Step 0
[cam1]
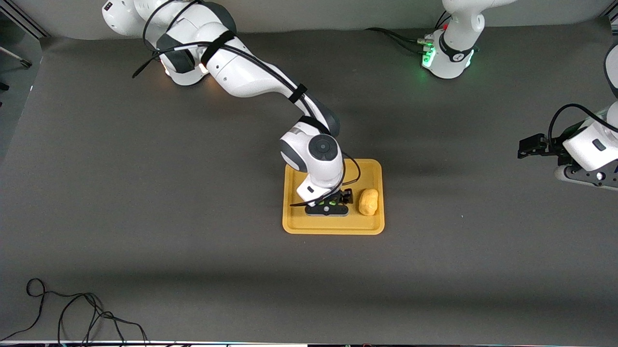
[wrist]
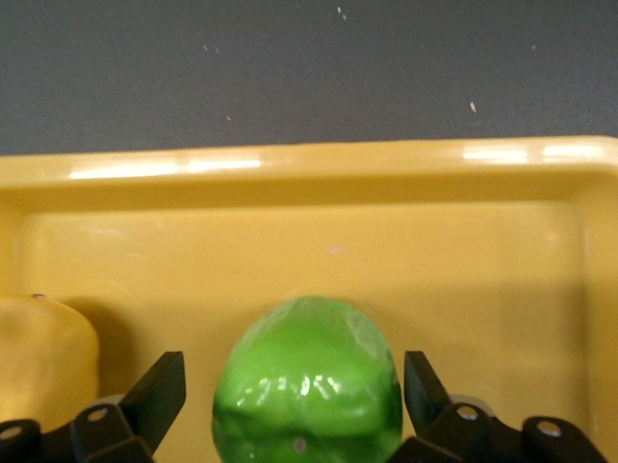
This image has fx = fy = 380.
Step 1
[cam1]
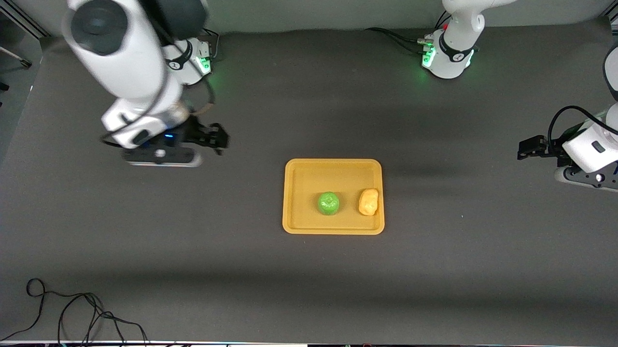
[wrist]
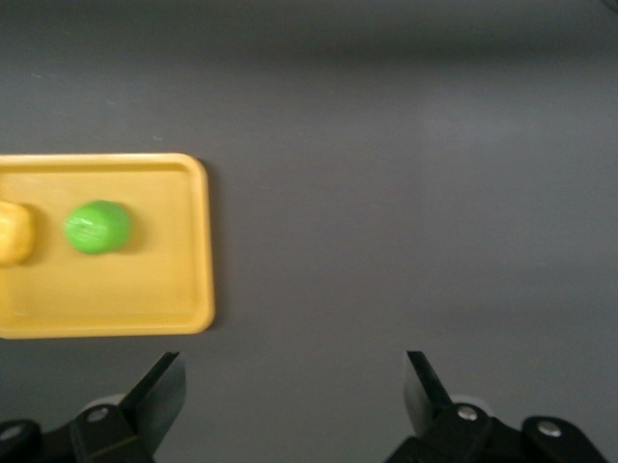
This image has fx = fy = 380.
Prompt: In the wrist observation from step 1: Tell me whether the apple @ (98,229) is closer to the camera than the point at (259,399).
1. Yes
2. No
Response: 1

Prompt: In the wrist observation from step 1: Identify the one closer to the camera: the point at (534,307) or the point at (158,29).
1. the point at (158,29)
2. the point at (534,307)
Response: 1

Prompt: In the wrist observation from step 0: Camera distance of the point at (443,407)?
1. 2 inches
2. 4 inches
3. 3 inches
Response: 2

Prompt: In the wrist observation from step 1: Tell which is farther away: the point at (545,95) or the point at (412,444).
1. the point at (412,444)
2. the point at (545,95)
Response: 2

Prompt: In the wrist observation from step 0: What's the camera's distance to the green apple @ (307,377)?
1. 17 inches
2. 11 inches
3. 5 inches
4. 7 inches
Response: 3

